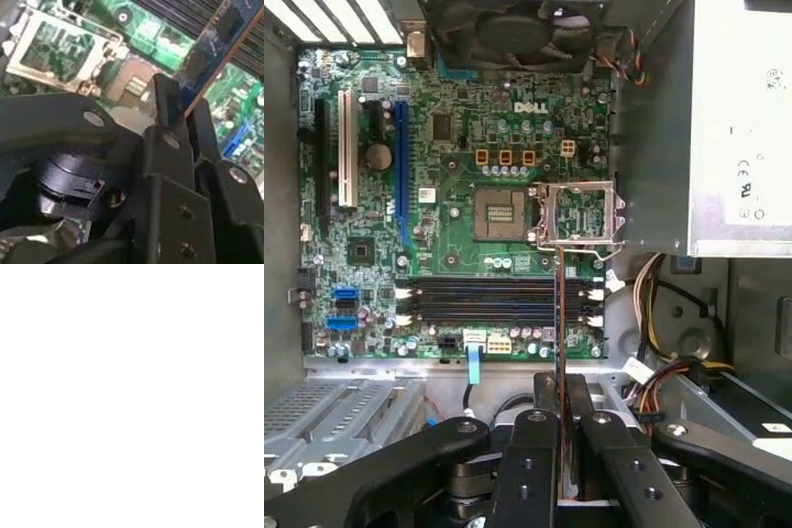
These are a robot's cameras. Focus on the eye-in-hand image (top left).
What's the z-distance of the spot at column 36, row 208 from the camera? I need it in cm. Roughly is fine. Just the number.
11
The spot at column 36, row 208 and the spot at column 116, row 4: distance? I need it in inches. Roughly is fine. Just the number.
10
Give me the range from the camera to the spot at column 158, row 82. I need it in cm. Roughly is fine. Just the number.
15
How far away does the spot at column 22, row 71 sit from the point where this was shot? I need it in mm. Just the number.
342
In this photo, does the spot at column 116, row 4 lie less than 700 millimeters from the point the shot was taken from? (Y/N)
Y
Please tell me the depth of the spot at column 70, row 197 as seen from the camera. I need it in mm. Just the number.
112
